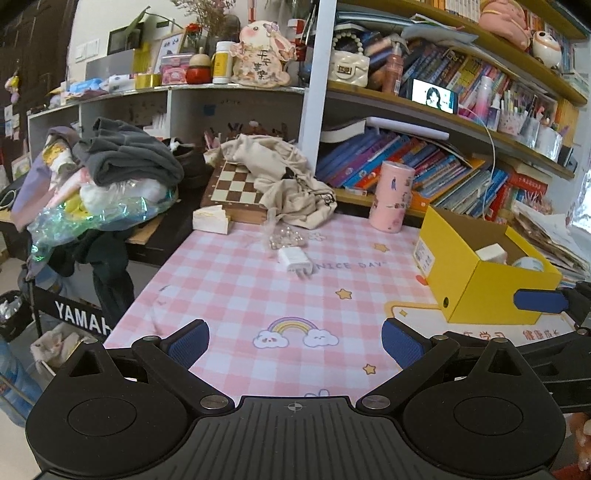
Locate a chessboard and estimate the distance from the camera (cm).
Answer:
(236, 184), 59.5 cm

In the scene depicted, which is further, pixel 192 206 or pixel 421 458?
pixel 192 206

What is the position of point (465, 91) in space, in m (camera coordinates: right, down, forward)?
(0.487, -0.472, 0.579)

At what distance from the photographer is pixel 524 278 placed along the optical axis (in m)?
0.331

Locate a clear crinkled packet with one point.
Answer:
(284, 236)

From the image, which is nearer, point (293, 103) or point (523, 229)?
point (523, 229)

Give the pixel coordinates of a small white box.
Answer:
(210, 219)

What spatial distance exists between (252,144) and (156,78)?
43.3 centimetres

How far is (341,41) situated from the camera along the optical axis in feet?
1.744

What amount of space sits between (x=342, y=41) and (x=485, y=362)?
738mm

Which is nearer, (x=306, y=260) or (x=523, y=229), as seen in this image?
(x=306, y=260)

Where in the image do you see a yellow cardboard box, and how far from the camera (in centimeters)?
[476, 291], 35.0 centimeters

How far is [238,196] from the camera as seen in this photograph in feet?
1.891

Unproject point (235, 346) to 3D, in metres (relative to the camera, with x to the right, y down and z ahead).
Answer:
(-0.073, 0.108, 0.311)

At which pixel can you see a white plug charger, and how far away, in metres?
(295,260), 0.441 metres

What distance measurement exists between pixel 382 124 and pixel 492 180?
0.447 m

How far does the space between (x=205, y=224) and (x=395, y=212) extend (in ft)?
1.414

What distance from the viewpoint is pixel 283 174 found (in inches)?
22.83

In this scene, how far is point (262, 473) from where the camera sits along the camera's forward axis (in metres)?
0.039

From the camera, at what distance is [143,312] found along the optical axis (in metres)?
0.329

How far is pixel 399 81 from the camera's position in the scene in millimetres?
565

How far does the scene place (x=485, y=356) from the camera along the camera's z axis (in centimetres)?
7.2

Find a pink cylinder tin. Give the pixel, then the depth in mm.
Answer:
[391, 195], 607 mm
